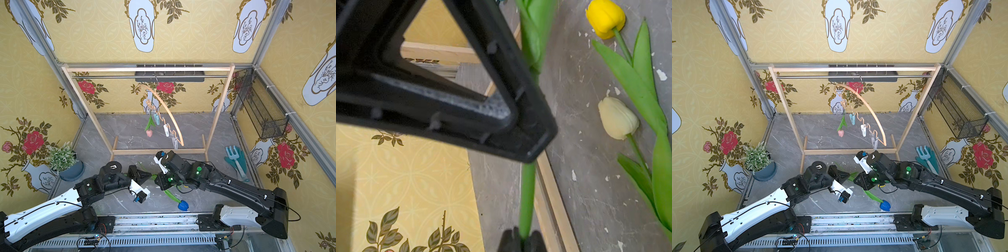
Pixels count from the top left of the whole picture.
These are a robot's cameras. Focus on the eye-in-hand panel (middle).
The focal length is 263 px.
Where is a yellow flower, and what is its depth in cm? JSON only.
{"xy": [606, 17], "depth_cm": 27.8}
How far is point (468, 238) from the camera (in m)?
0.675
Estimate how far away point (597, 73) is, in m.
0.326
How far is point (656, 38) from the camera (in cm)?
25.9
